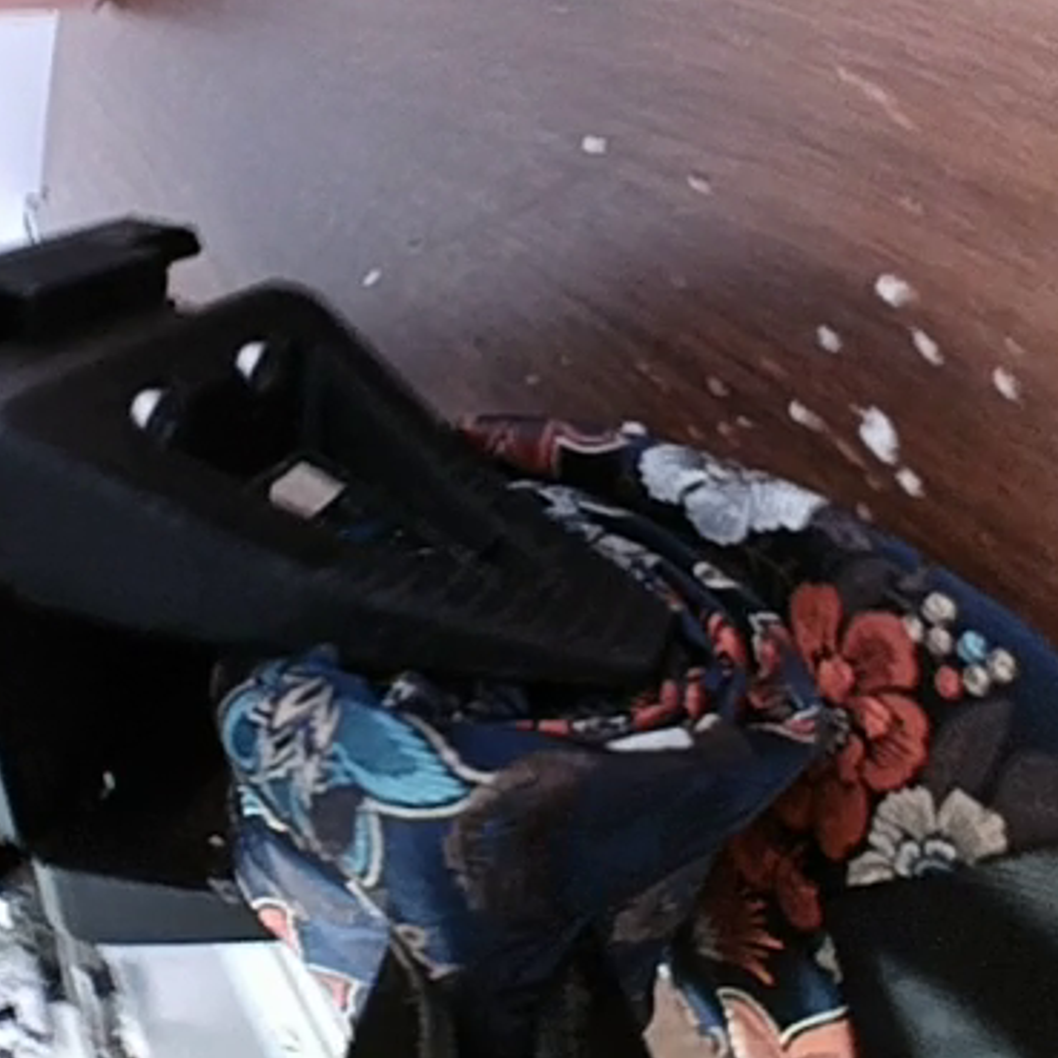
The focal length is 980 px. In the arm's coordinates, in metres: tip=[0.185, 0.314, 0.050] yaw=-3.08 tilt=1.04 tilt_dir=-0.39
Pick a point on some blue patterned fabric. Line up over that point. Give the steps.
Blue patterned fabric: pixel (855, 723)
Where the gripper would land: (763, 853)
Gap right in the picture: about 0.023 m
Gap up in the picture: about 0.027 m
Picture right, in the arm's axes = (cos(yaw), sin(yaw)) = (cos(-3.08), sin(-3.08)) = (-0.998, -0.062)
Picture up, in the arm's axes = (-sin(yaw), cos(yaw)) = (0.062, -0.998)
Move = gap right * picture right + gap up * picture up = 0.023 * (-0.998, -0.062) + 0.027 * (0.062, -0.998) = (-0.021, -0.028) m
New position = tip + move = (0.185, 0.314) + (-0.021, -0.028) = (0.164, 0.286) m
Distance to move = sqrt((-0.021)^2 + (-0.028)^2) = 0.035 m
Lined up before moving (within 0.02 m)? 0.035 >= 0.02, so no
